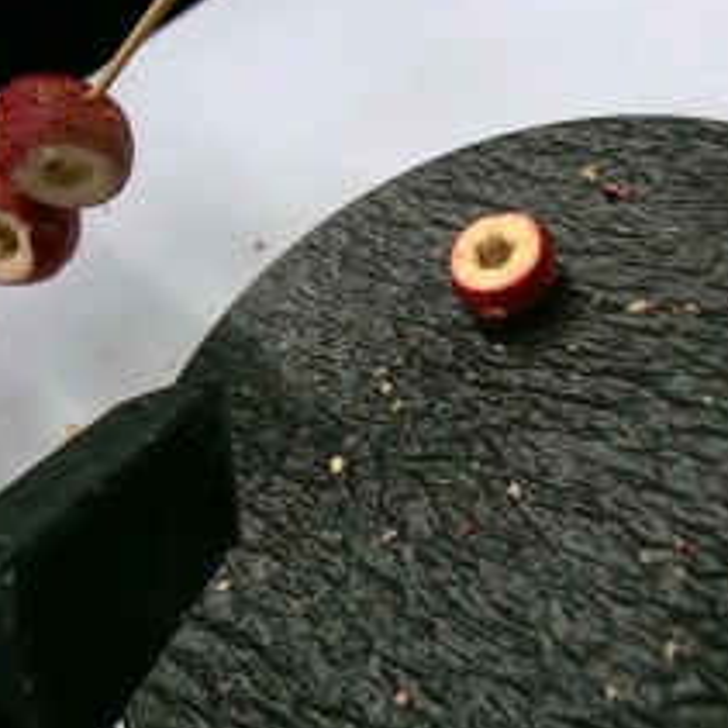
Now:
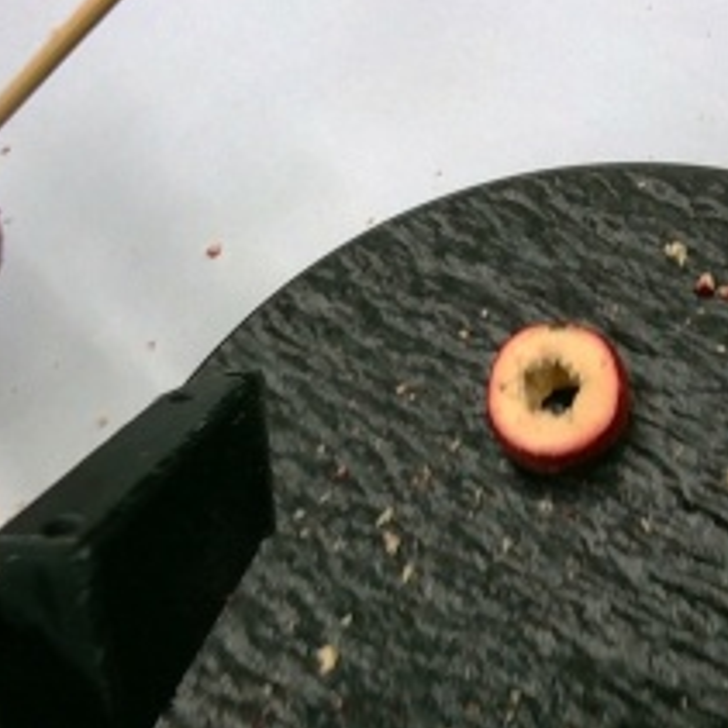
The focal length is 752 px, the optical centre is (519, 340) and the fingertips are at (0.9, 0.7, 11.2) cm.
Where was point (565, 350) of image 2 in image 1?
[503, 228]
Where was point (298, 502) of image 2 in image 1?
[315, 368]
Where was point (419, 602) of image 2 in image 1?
[405, 424]
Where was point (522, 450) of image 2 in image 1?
[474, 291]
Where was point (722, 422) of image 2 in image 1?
[628, 277]
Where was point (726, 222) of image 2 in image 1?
[622, 149]
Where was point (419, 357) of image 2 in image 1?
[405, 266]
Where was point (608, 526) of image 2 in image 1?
[547, 353]
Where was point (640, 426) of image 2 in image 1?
[568, 291]
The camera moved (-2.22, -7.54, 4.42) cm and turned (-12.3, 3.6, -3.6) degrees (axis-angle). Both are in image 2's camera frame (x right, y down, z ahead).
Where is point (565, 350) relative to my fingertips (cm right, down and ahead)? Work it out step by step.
Same point in image 1: (503, 228)
Lens distortion: small
With the camera's turn undone = (503, 228) rotated by (12.3, -3.6, 3.6) degrees = (466, 52)
Parallax in y = 52 - 350 = -298 px
Pixels from centre = 52 - 340 = -288 px
Depth = (focal length * move down - pixels from centre * move ahead) / parallax = (752 * (-7.54) - (-288) * 4.42) / (-298) = (-5670.08 - (-1272.96)) / (-298) = -4397.12 / (-298) = 14.8 cm
Right of the camera = (x - centre x) * depth / focal length = (565 - 519) * 14.8 / 752 = 0.9 cm
Down from the camera = (y - centre y) * depth / focal length = (350 - 340) * 14.8 / 752 = 0.2 cm
Offset = (right, down, depth) - fingertips = (0.9, 0.2, 14.8) - (0.9, 0.7, 11.2) = (0.0, -0.5, 3.6) cm
Would closing now pinch that exact spot? no
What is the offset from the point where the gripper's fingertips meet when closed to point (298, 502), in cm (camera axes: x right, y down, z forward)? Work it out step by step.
Same point in image 1: (315, 368)
Lens distortion: small
With the camera's turn undone = (315, 368) rotated by (12.3, -3.6, 3.6) degrees = (263, 189)
Parallax in y = 189 - 502 = -313 px
Pixels from centre = 189 - 340 = -151 px
Depth = (focal length * move down - pixels from centre * move ahead) / parallax = (752 * (-7.54) - (-151) * 4.42) / (-313) = (-5670.08 - (-667.42)) / (-313) = -5002.66 / (-313) = 16.0 cm
Right of the camera = (x - centre x) * depth / focal length = (298 - 519) * 16.0 / 752 = -4.7 cm
Down from the camera = (y - centre y) * depth / focal length = (502 - 340) * 16.0 / 752 = 3.4 cm
Offset = (right, down, depth) - fingertips = (-4.7, 3.4, 16.0) - (0.9, 0.7, 11.2) = (-5.6, 2.7, 4.8) cm
Would closing now pinch that exact spot? no
